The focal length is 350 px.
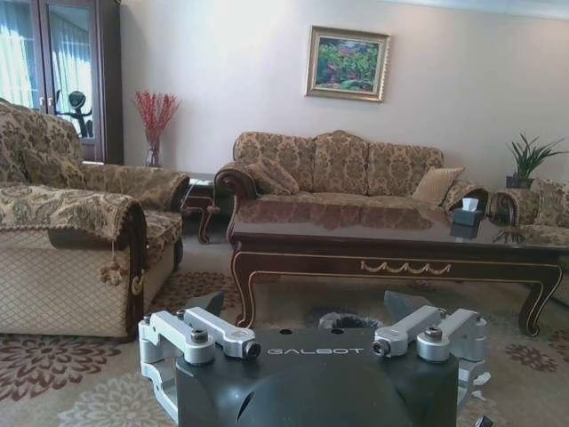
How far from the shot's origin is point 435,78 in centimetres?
353.9

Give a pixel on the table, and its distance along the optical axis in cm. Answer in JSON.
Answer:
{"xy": [391, 253], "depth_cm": 166.3}

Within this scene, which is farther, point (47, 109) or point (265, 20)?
point (265, 20)

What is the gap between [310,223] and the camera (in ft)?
5.981

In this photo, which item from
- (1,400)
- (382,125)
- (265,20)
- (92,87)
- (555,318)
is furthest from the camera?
(382,125)

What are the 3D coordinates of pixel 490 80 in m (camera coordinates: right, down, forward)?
(2.095, -1.410, 3.581)

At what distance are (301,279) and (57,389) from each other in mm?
1434

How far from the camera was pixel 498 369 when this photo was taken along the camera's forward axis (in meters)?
1.539

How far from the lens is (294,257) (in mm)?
1626

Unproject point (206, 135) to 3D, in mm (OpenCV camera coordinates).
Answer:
(-798, -817, 3494)

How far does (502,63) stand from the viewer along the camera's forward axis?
355.8 cm

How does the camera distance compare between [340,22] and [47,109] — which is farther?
[340,22]

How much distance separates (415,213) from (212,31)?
8.321ft

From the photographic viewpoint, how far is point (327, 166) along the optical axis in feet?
10.983

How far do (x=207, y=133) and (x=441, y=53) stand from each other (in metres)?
2.476

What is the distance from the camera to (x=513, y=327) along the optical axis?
6.285 ft

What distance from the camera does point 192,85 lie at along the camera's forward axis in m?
3.383

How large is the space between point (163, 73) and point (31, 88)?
3.747 ft
